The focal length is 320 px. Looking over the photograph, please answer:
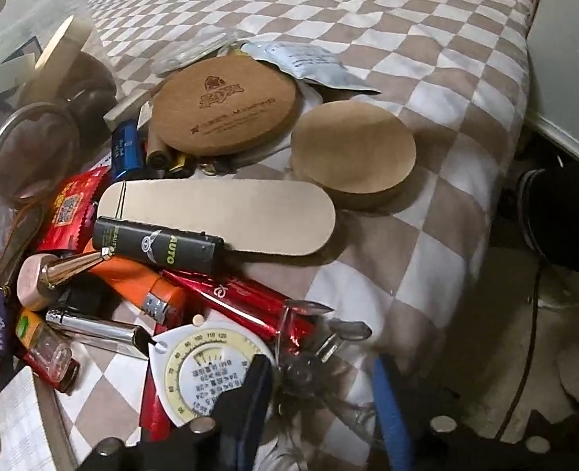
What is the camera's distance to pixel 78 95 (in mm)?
228

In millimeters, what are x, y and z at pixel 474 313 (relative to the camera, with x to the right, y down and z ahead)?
(208, 83, 311)

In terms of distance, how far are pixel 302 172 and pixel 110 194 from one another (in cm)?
10.9

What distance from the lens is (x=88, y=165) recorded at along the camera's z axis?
22.4 cm

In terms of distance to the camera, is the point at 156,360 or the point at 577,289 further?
the point at 577,289

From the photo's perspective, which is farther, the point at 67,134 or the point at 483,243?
the point at 67,134

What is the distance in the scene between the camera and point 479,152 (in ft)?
0.553

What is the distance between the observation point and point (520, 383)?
0.269 metres

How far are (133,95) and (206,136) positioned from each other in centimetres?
10.6

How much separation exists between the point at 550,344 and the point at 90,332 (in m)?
0.451

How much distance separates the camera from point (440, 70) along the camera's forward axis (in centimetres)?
20.2

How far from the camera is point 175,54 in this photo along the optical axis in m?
0.251

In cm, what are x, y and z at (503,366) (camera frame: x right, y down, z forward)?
(24.1, 14.2, 28.2)

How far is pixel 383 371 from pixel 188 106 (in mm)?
184

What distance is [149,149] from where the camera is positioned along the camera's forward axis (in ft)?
0.609

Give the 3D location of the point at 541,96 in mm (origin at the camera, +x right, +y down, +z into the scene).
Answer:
(300, -188, 281)

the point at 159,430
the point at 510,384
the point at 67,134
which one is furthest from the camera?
the point at 510,384

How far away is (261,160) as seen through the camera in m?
0.184

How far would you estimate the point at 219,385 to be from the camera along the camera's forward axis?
0.120 meters

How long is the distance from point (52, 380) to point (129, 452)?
0.400 feet

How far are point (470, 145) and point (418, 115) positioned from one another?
0.037 m

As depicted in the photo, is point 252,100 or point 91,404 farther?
point 252,100

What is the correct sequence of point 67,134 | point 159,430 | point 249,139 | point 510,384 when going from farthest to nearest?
point 510,384 → point 67,134 → point 249,139 → point 159,430
